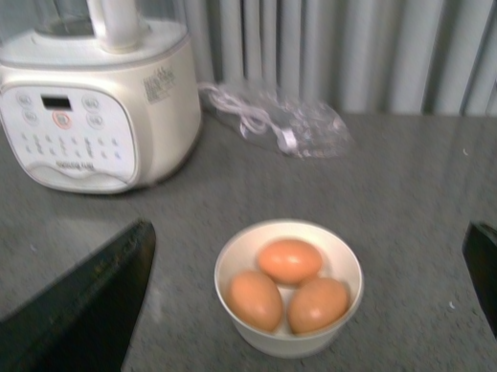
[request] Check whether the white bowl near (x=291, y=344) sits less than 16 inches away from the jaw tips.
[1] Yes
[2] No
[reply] 1
